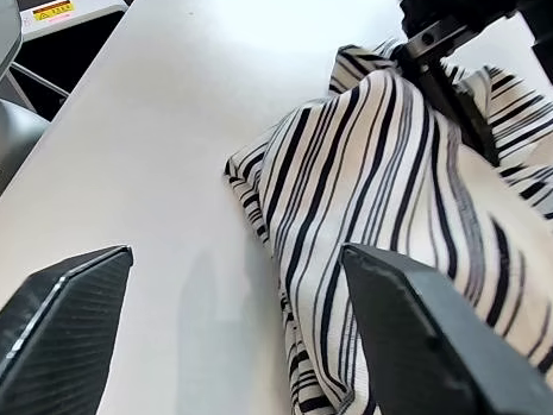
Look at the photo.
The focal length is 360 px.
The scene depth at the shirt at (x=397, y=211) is 17.8 cm.
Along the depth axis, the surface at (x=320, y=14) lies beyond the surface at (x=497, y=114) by 9.1 cm.
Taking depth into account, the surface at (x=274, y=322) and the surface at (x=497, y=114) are 20.5 cm apart.
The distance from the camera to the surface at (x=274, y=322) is 19.5 cm.
